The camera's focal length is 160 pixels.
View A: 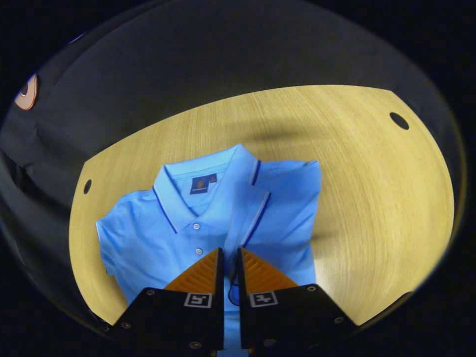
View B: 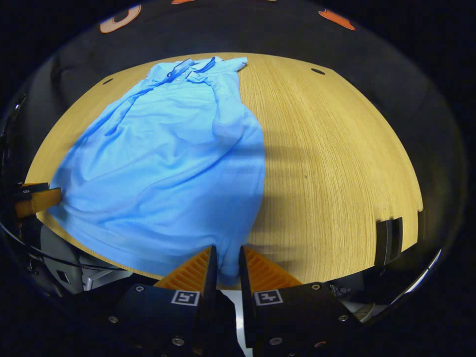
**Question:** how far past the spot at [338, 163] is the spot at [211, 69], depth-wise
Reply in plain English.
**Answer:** Estimated 4.9 inches.

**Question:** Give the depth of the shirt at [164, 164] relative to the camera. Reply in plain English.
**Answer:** 6.2 inches or so.

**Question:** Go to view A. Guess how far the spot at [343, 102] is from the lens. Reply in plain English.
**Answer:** Around 8.9 inches.

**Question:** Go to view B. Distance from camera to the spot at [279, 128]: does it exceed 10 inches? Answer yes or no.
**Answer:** No.

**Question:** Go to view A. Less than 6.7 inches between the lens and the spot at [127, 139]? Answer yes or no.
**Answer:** No.

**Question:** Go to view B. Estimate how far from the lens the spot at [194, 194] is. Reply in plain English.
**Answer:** 5.8 inches from the camera.

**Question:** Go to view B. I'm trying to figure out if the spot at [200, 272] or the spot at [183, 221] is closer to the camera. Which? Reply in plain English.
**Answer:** That would be the spot at [200, 272].

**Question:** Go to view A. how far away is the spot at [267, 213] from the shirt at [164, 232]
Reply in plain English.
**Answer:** 5.8 inches

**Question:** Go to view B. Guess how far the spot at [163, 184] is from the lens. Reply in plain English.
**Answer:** The depth is 5.8 inches.

